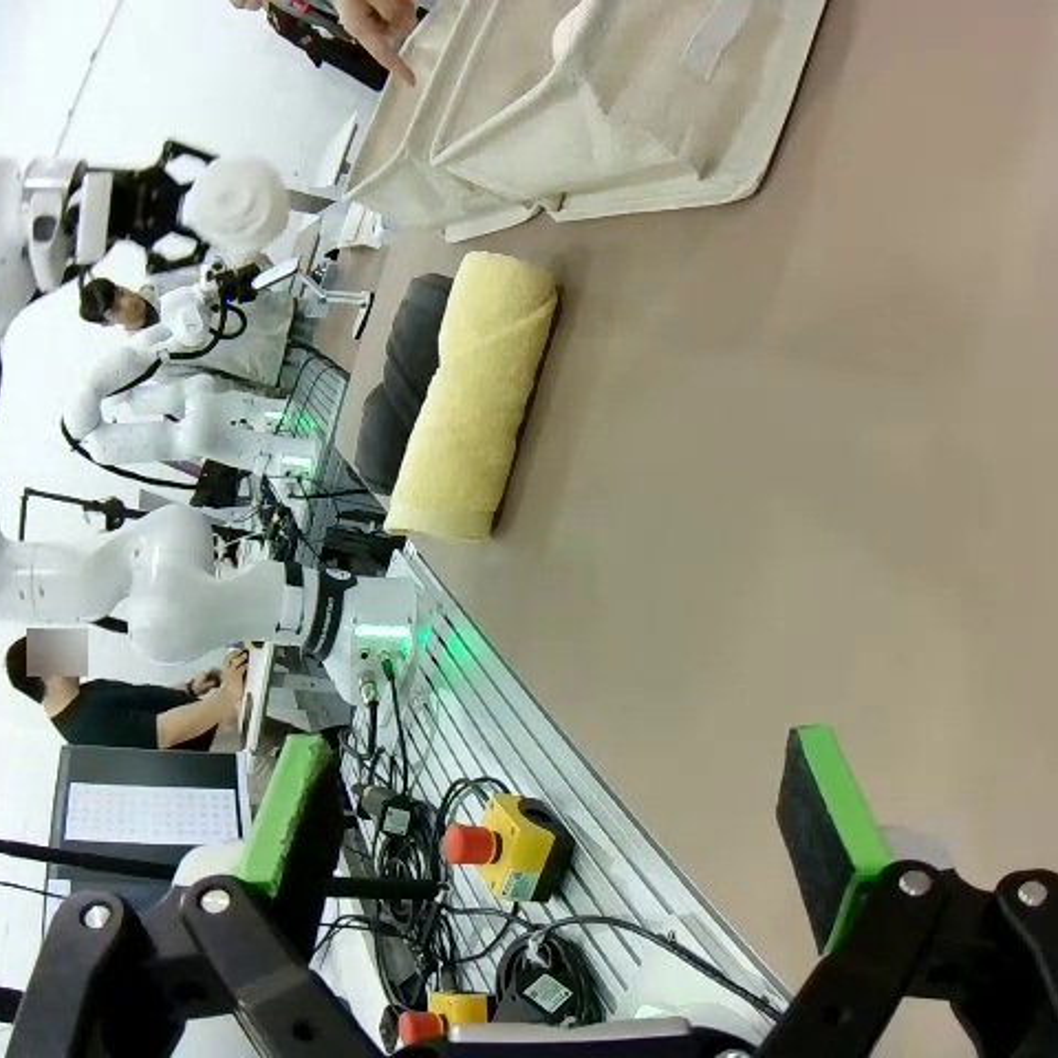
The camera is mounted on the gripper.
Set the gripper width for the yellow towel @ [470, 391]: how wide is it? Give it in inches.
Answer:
about 2.8 in
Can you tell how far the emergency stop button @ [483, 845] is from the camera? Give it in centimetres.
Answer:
about 66.7 cm
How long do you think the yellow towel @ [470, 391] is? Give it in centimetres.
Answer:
about 20.8 cm
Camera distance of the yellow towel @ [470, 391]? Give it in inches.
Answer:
about 22.0 in
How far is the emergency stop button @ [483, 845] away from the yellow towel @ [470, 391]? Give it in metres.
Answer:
about 0.389 m
